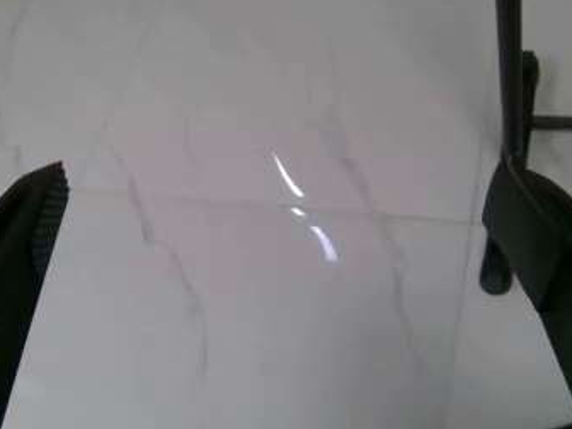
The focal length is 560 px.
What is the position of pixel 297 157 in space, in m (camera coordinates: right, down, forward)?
(0.017, -0.104, 1.009)

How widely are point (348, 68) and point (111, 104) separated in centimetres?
54.0

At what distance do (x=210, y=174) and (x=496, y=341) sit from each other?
1.845ft

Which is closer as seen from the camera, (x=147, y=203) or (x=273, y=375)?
(x=273, y=375)

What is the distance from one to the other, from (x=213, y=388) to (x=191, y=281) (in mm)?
189

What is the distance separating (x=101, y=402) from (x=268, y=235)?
391 millimetres

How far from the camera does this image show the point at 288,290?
89.5cm

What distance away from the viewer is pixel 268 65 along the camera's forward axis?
44.69 inches

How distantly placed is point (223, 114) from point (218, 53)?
0.574 feet

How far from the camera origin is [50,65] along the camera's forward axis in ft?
4.478

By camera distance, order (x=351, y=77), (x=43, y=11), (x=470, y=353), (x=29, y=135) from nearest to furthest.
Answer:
(x=470, y=353)
(x=351, y=77)
(x=29, y=135)
(x=43, y=11)

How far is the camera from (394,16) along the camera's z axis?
1.094 m

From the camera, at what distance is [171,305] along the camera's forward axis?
944 millimetres

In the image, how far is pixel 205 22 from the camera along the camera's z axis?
1.256 metres

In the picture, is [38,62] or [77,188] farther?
[38,62]

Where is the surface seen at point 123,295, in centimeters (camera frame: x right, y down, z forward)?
(-29.5, 14.6, 98.0)

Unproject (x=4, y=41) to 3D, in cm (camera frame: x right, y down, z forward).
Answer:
(-80.5, -49.4, 148.7)

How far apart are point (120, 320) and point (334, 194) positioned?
434 millimetres

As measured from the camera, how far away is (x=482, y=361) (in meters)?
0.766

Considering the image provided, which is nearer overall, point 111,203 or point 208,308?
point 208,308

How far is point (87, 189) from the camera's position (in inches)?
44.31

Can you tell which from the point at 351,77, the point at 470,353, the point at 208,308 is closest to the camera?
the point at 470,353

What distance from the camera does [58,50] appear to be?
1385 millimetres
